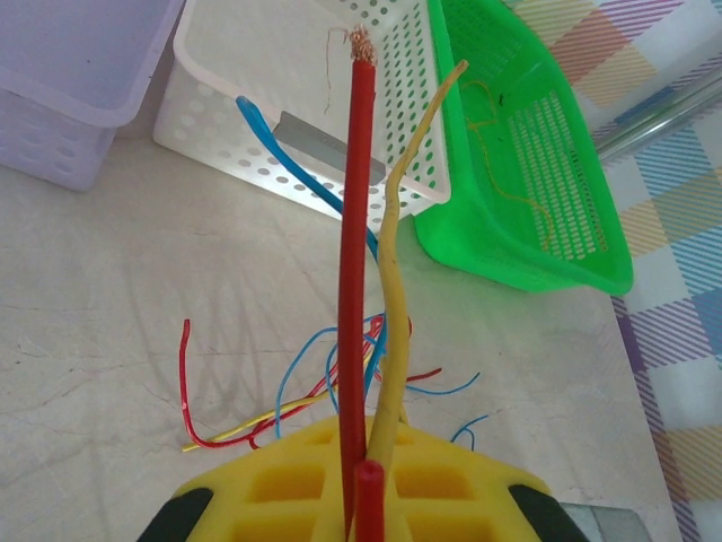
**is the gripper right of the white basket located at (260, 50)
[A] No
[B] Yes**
B

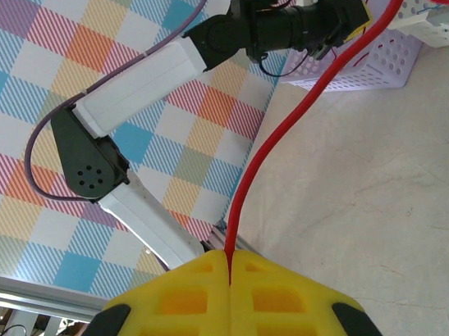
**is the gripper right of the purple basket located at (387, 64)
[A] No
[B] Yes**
A

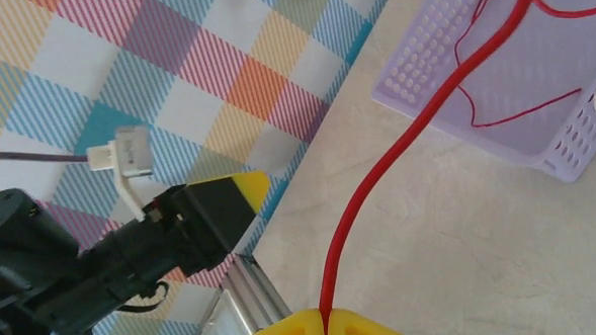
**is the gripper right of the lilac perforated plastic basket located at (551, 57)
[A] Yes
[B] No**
B

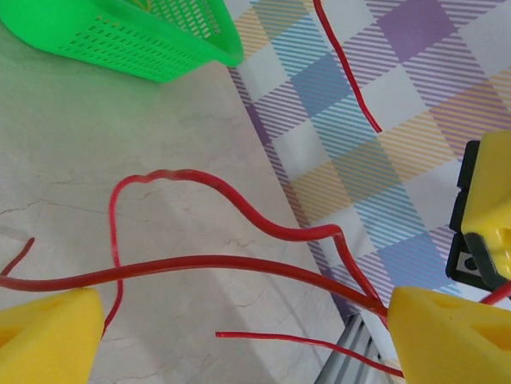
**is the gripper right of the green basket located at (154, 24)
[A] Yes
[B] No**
A

